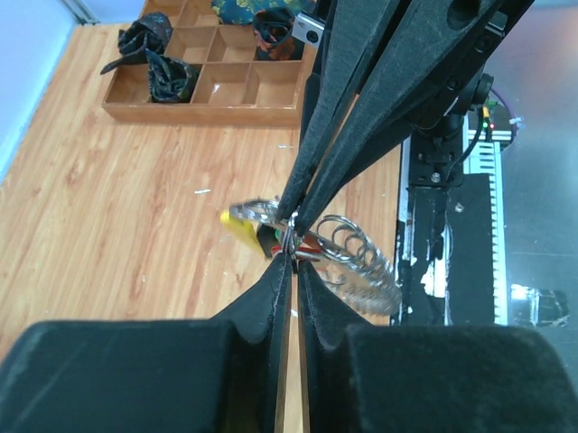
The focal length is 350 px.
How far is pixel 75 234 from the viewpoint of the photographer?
57.1 cm

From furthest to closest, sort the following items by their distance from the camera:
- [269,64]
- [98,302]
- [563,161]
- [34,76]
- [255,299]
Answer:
[34,76]
[269,64]
[98,302]
[563,161]
[255,299]

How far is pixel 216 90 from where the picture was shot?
617mm

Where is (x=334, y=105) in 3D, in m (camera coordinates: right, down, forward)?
(0.012, -0.035, 0.109)

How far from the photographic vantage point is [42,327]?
1.42 inches

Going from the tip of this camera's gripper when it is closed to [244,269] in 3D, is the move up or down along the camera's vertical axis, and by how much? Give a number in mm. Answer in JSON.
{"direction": "down", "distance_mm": 51}

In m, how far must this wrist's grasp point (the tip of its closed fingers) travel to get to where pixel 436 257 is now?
0.352

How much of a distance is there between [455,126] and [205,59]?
16.43 inches

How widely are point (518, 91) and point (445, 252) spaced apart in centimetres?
27.4

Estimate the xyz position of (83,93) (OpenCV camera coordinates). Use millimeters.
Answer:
(-418, -250, 691)

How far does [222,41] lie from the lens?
24.93 inches

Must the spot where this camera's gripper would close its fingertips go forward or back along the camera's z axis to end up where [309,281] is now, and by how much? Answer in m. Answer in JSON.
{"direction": "back", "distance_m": 0.038}

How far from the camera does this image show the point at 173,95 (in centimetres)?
56.3

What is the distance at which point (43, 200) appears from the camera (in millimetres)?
612

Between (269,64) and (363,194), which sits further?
(269,64)

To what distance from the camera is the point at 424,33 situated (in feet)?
0.329

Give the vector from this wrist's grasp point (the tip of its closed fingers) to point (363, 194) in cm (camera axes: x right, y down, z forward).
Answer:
(9.8, -5.4, 35.2)

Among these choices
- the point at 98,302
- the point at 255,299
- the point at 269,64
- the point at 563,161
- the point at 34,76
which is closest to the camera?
the point at 255,299

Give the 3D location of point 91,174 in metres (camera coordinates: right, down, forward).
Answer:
(-0.354, -0.079, 0.611)

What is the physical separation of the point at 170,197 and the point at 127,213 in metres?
0.076

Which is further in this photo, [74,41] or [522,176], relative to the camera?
[74,41]

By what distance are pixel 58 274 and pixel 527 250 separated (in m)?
0.673

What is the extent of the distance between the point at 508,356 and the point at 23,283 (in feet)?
2.294

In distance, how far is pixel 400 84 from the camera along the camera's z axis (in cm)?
10.5

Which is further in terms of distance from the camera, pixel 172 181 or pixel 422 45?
pixel 172 181

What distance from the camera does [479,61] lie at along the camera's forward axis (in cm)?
13.2

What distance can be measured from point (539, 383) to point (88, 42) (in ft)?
3.072
